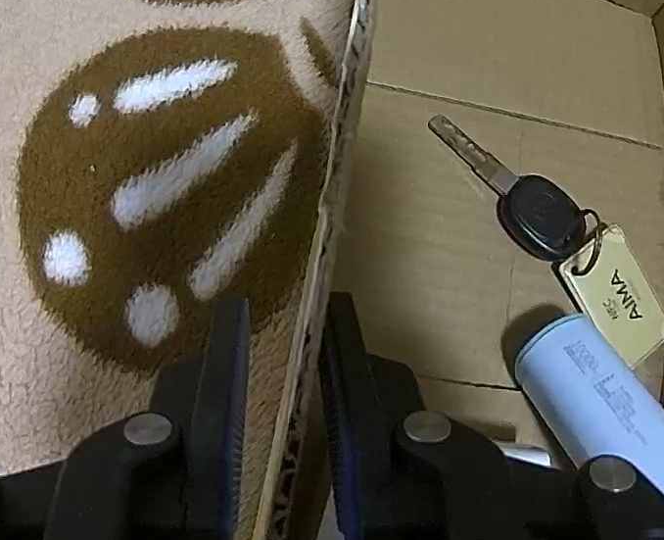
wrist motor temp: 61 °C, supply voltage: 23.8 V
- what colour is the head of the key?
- The key head is black.
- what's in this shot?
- A gripper straddles the edge of a cardboard box holding a key with a tag and a light blue cylinder, with a plush patterned fabric on the left.
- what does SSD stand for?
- Solid-state drive
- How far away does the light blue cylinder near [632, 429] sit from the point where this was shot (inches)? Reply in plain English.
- The depth of the light blue cylinder near [632, 429] is 5.9 inches.
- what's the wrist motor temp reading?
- The wrist motor is at 61 °C.
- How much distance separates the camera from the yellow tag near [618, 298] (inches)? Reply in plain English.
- The yellow tag near [618, 298] is at a depth of 7.8 inches.
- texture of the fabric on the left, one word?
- Fluffy
